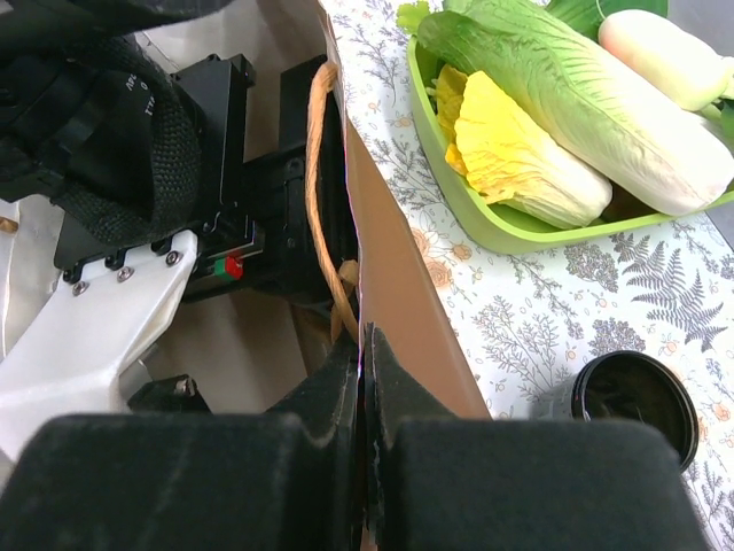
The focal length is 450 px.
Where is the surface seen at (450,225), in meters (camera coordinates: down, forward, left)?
(-0.057, 0.472, -0.087)

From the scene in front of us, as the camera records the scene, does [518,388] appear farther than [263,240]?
Yes

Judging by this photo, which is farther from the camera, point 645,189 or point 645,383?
point 645,189

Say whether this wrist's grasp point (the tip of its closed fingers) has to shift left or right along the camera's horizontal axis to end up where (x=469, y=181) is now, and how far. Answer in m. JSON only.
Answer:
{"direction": "right", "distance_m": 0.088}

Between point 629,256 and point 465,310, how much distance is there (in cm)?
20.9

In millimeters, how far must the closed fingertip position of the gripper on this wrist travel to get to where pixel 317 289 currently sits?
23

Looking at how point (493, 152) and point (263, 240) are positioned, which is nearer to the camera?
point (263, 240)

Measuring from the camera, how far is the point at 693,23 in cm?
51.7

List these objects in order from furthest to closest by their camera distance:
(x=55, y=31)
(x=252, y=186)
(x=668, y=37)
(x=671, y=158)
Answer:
(x=668, y=37)
(x=671, y=158)
(x=252, y=186)
(x=55, y=31)

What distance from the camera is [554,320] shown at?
44.8 cm

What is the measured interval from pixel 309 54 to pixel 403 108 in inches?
14.31

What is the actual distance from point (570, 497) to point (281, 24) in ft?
0.66

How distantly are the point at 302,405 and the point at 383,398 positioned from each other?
0.051ft

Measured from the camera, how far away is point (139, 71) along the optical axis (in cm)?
12.7

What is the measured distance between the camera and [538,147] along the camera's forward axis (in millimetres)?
394

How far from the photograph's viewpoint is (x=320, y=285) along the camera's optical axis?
0.490ft

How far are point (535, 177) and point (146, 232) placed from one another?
35.6 centimetres

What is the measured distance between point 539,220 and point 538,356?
0.14m

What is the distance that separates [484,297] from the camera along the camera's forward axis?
1.462 feet

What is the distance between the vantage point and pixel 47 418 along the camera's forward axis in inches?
4.65

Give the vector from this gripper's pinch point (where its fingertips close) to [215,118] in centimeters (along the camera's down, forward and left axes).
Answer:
(-7.4, 0.4, 5.1)

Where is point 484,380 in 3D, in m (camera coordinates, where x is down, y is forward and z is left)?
(0.092, 0.413, -0.108)

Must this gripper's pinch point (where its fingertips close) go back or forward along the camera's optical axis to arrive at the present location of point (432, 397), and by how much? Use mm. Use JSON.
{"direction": "back", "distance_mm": 60}

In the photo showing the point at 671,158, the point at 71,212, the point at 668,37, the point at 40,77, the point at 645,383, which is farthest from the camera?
the point at 668,37

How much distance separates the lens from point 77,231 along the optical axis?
6.19 inches

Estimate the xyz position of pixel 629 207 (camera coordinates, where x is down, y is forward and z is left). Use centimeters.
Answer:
(-7.3, 44.2, -25.9)

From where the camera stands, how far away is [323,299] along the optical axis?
6.19 inches
